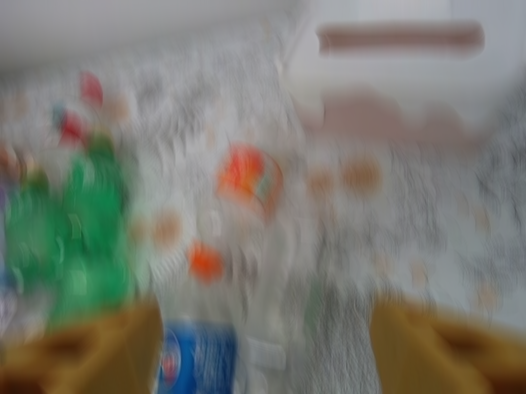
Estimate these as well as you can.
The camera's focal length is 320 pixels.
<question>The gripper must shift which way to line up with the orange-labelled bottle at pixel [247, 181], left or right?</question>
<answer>left</answer>
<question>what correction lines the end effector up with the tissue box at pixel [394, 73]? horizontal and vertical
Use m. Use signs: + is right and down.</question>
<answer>0.102, -0.046</answer>
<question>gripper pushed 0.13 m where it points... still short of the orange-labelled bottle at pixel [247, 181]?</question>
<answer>Yes.</answer>
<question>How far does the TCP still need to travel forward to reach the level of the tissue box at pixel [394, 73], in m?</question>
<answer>0.201</answer>
